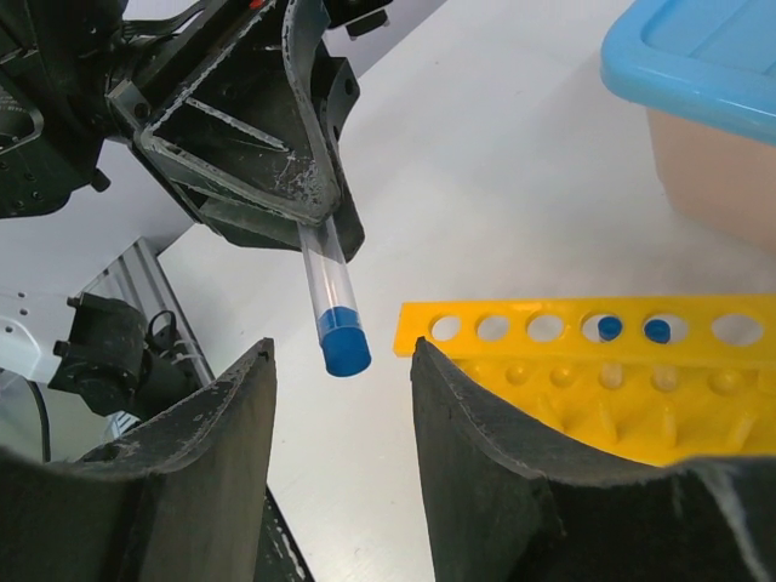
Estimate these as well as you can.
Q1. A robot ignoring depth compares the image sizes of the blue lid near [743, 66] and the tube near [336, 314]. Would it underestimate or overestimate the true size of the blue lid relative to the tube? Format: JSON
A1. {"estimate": "underestimate"}

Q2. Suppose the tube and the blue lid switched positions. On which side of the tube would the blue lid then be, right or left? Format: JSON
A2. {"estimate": "left"}

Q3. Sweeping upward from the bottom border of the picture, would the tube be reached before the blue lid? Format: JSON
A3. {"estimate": "yes"}

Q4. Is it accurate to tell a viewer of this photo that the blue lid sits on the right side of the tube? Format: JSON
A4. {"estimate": "yes"}

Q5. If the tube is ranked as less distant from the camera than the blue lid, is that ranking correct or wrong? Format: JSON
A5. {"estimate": "correct"}

